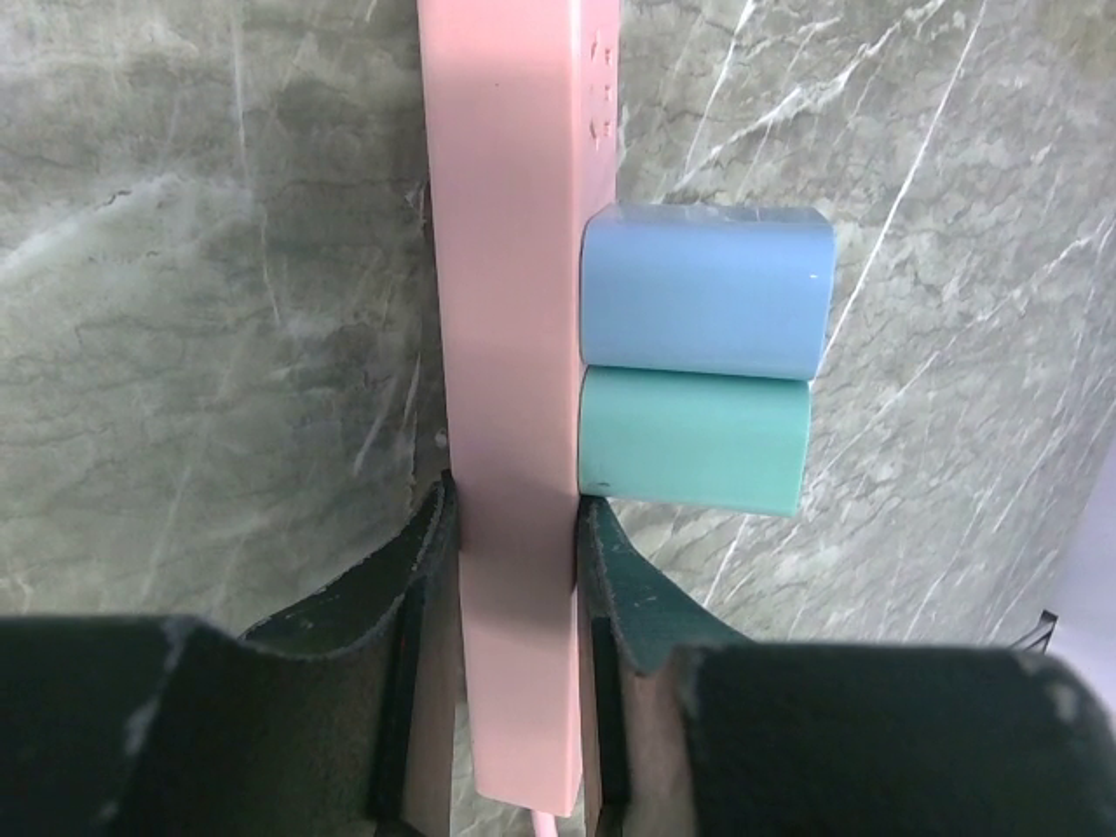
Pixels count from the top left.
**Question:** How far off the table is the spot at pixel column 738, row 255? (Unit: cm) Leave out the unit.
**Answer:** 6.5

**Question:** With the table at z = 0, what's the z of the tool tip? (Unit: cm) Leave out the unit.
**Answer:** 3.2

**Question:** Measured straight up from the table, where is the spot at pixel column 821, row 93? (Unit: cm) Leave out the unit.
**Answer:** 0.0

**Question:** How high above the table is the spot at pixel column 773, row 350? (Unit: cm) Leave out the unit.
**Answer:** 7.1

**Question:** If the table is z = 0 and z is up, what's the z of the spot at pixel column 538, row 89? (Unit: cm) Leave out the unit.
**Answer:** 4.4

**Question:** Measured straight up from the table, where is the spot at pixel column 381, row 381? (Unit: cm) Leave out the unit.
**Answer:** 0.0

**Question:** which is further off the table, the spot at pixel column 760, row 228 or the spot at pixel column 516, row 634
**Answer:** spot at pixel column 760, row 228

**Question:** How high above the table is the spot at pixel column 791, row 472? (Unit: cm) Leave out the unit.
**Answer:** 7.6

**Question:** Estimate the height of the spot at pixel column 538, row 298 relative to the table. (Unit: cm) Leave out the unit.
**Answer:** 4.4

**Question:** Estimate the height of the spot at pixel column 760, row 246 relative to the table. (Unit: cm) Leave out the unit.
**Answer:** 6.7

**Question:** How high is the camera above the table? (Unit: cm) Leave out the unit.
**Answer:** 14.2

